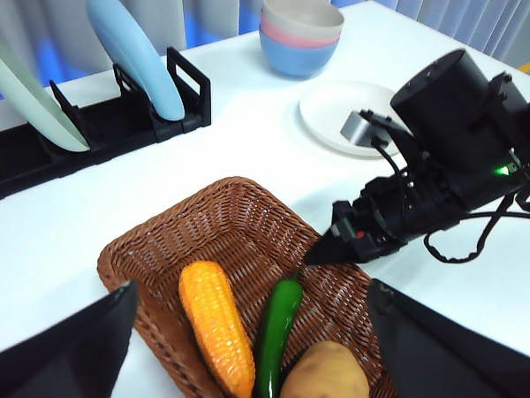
The fingertips will meet the glossy orange-yellow plastic corn cob near (218, 328) after a gripper-frame move of 1.2 in left, 5.7 in down and 6.9 in forward.
Looking down the gripper's axis, the fingertips are behind the smooth oval tan-brown toy potato near (326, 388) by 4.9 in.
Seen from the wrist camera, the smooth oval tan-brown toy potato near (326, 388) is offset from the fingertips by 2.1 in right.
In the end effector's frame, the smooth oval tan-brown toy potato near (326, 388)'s up/down displacement from the approach line is 6.3 in down.
